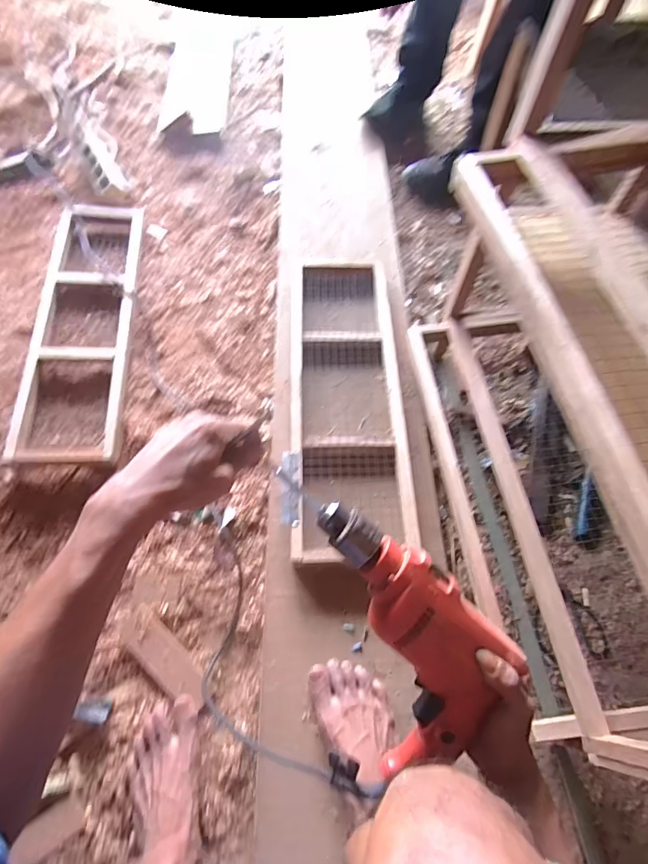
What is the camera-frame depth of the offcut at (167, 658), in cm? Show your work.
Edge pixels: (127, 620), (200, 708)
Actual size across the view ≈ 16.3 cm
Size in the image = sqrt((200 - 127)^2 + (708 - 620)^2) = 114 px
Focal length ≈ 420 px
Distance = focal length * actual size / size in the image = 420 * 16.3 / 114 = 60.1 cm
